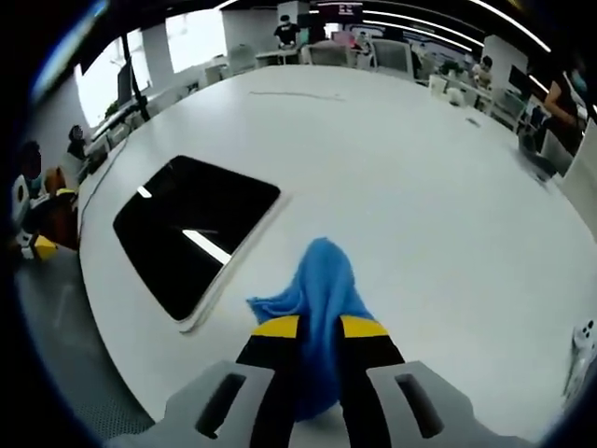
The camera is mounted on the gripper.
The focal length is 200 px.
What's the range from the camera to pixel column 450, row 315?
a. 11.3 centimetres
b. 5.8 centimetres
a
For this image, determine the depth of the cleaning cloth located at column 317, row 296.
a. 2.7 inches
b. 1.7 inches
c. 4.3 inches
c
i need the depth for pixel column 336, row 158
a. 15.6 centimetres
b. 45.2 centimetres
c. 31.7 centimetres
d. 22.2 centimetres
d
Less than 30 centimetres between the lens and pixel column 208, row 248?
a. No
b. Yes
b
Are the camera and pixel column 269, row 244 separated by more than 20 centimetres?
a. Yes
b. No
b
